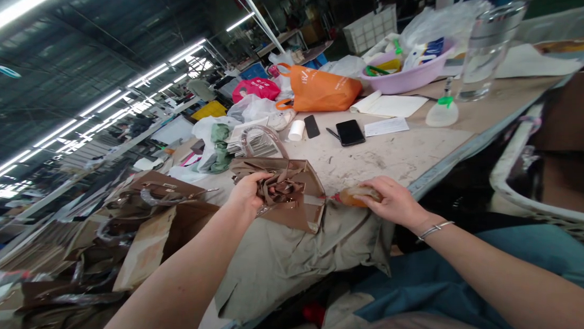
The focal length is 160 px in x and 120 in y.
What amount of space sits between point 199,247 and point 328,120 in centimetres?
69.1

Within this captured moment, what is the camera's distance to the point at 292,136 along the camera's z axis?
69.6cm

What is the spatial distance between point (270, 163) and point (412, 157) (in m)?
0.362

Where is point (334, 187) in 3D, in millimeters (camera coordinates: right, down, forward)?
(125, 87, 460)

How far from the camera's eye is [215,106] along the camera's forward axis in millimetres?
3891

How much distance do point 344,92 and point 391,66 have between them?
8.56 inches

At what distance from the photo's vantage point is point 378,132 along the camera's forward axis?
0.516 m

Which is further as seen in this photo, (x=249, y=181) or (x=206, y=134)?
(x=206, y=134)

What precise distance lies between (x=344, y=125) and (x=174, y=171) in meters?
1.010

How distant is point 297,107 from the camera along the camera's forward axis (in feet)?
2.778

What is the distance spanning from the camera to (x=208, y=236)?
24.7cm

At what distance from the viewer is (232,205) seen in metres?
0.286

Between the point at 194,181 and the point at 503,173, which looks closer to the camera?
the point at 503,173

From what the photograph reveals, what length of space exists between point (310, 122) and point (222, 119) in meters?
0.457

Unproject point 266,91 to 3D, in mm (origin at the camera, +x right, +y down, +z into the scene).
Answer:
(-164, -654, 1151)

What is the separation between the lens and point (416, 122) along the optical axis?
0.467 m

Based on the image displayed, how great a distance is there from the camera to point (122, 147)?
5096 mm

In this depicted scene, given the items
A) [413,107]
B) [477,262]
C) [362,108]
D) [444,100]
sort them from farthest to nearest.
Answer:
1. [362,108]
2. [413,107]
3. [444,100]
4. [477,262]

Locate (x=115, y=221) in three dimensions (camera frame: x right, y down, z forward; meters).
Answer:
(-0.609, 0.264, 0.615)

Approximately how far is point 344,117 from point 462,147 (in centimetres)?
41.6

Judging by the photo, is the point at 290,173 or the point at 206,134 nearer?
the point at 290,173

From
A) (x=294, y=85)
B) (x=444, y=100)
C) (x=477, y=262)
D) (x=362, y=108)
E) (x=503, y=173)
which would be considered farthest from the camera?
(x=294, y=85)

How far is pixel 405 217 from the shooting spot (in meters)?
0.252
